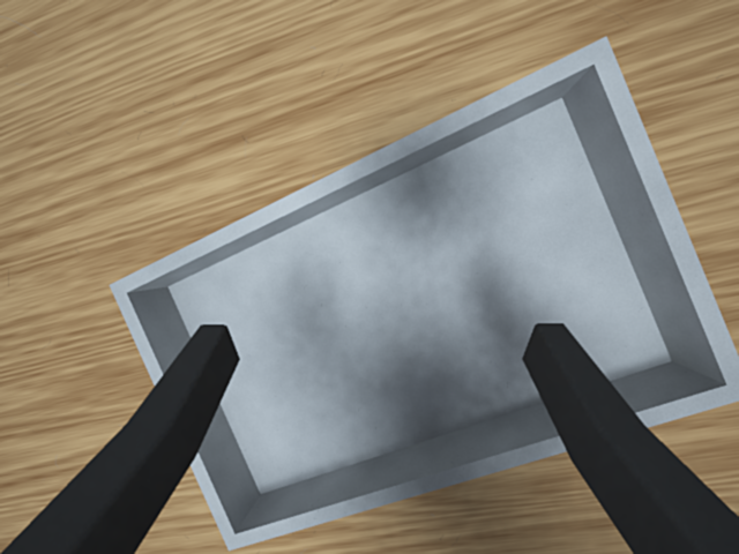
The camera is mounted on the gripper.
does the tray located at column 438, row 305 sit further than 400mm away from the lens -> nope
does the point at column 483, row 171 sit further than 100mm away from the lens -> yep
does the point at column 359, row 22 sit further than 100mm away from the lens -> yep
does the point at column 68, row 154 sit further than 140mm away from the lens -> yep
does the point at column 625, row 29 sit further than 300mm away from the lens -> nope
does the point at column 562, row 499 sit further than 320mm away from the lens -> nope
